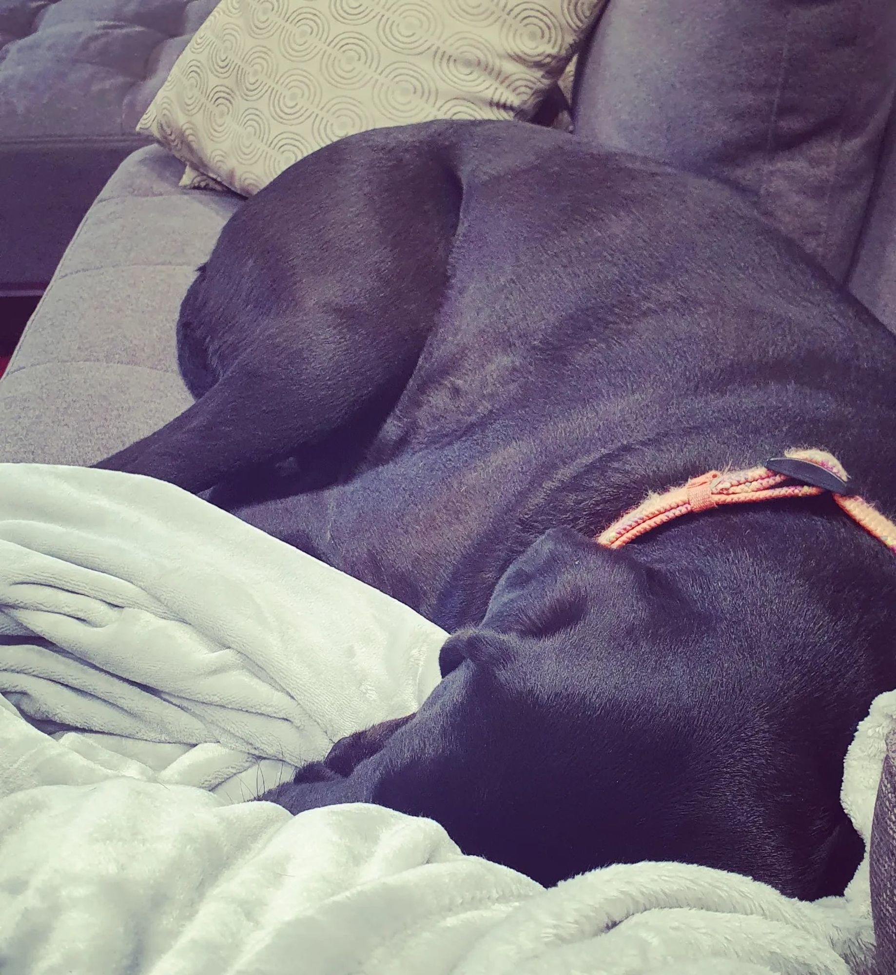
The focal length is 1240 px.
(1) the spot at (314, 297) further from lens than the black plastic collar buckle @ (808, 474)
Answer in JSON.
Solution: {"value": true}
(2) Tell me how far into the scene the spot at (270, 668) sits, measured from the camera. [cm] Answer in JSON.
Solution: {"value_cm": 56.7}
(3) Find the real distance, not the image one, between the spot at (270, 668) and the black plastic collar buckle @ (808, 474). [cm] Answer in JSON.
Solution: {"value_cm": 25.3}
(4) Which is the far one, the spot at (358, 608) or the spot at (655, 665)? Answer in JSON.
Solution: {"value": "spot at (358, 608)"}
